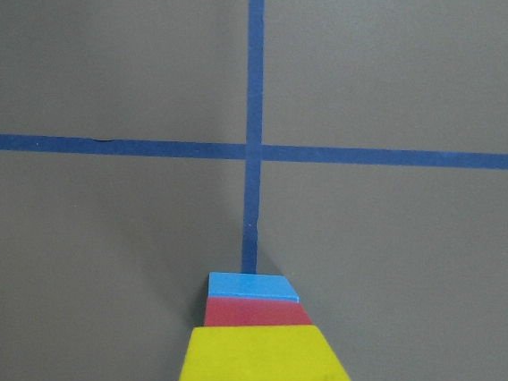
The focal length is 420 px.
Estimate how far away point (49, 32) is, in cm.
26.0
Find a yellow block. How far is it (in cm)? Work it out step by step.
Location: (248, 367)
Edge pixels: (183, 366), (342, 366)
Apparent size = 342 - 183 = 159 px
Real size ≈ 5.3 cm
Distance from the camera = focal length · real size / apparent size = 420 · 5.3 / 159 = 14.0 cm
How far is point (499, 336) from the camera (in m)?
0.276
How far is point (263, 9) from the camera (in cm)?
26.1
